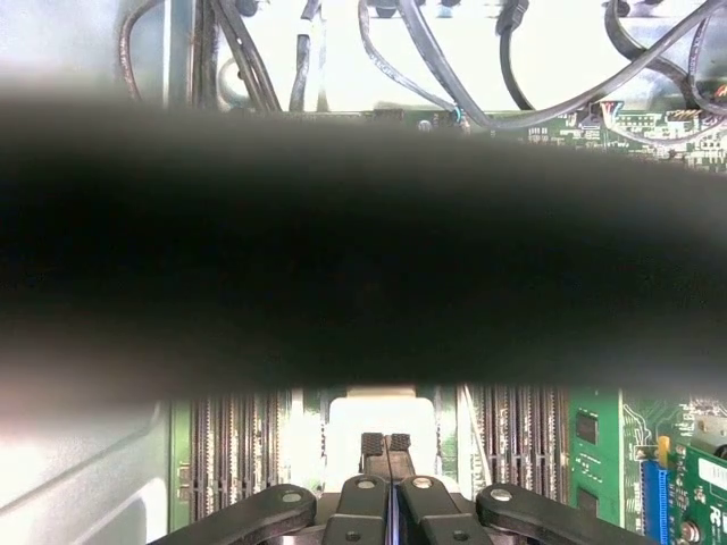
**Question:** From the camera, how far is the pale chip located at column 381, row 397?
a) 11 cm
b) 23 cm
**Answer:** b)

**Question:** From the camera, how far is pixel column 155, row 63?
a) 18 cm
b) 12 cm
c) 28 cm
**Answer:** a)

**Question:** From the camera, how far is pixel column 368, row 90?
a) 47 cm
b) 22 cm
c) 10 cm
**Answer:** b)

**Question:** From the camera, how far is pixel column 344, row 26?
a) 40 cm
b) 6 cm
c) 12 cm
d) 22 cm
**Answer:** d)

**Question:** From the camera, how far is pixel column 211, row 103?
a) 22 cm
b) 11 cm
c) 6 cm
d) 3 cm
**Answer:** a)

